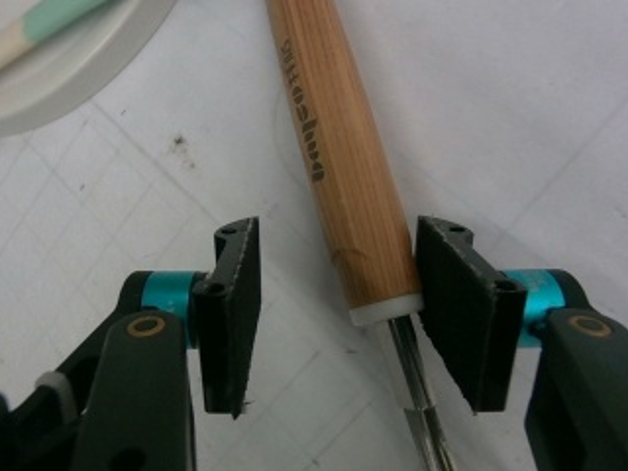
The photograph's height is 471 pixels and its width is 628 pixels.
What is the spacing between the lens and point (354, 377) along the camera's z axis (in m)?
0.117

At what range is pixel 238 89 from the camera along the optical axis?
5.20 inches

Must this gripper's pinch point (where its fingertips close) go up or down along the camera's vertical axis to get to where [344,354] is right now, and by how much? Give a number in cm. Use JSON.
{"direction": "down", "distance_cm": 2.6}

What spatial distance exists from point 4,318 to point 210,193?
10.3cm

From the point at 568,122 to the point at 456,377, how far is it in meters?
0.068

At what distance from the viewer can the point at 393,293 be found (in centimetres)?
8.8

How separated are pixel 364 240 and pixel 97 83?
0.380 feet

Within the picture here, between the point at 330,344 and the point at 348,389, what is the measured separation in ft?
0.043

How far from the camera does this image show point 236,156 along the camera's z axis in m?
0.131

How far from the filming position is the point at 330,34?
114 mm

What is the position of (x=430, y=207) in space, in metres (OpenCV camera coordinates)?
(0.030, -0.007, 0.113)

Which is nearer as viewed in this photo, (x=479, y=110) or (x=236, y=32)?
(x=479, y=110)

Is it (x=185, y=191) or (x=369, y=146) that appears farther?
(x=185, y=191)

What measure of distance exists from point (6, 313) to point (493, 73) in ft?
0.613

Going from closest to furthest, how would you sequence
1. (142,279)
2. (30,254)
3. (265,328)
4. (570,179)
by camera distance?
(142,279), (570,179), (265,328), (30,254)

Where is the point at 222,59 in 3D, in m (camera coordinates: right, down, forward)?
(-0.029, -0.056, 0.134)

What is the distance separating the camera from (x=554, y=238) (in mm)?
104

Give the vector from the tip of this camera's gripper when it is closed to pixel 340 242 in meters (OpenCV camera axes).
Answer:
(0.002, -0.005, -0.011)

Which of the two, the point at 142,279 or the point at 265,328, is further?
the point at 265,328

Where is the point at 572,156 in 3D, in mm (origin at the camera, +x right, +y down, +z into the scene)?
(61, -19, 104)

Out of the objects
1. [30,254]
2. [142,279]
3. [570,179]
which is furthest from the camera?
[30,254]

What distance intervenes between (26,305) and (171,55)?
108mm

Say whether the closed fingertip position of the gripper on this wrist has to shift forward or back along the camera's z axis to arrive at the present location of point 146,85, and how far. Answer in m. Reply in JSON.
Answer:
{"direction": "forward", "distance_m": 0.031}

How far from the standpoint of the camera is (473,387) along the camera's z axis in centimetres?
7.4

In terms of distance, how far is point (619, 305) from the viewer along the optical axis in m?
0.100

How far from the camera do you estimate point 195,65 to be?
0.451 feet

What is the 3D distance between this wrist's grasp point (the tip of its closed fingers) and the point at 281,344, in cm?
3.1
